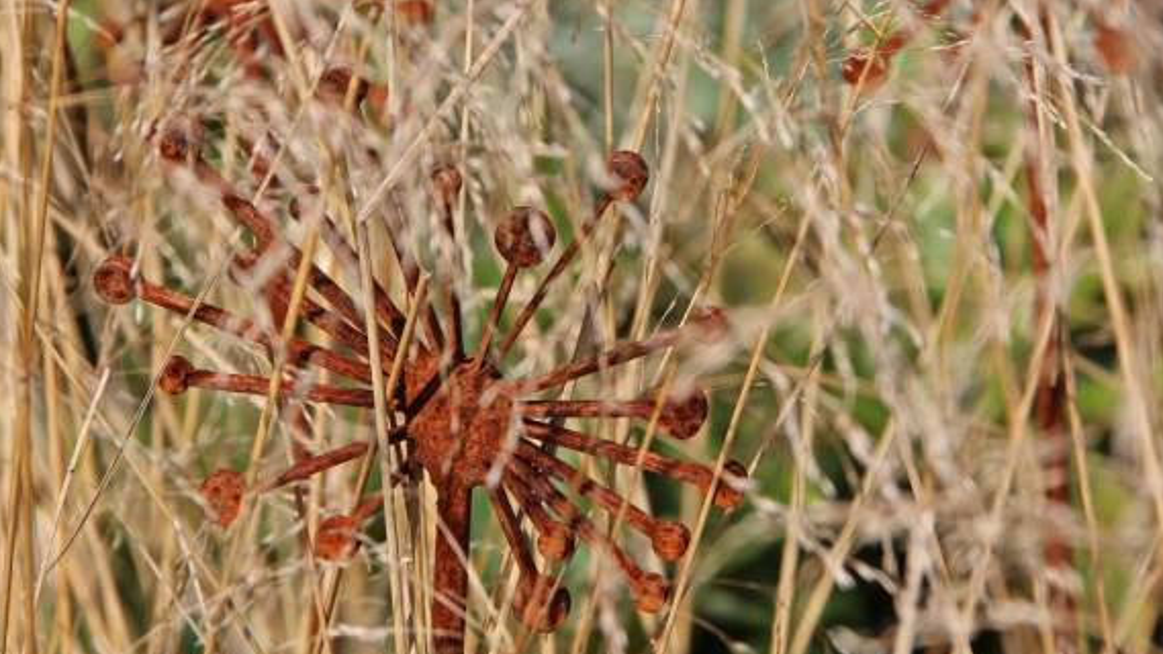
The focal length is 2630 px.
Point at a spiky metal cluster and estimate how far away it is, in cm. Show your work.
Position in the image: (444, 387)
Endpoints: (113, 258), (732, 503)
Apparent size = sqrt((732 - 113)^2 + (503 - 258)^2) = 666 px
Actual size: about 22.4 cm
Distance from the camera = focal length * actual size / apparent size = 2630 * 22.4 / 666 = 88.5 cm
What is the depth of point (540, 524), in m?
0.873
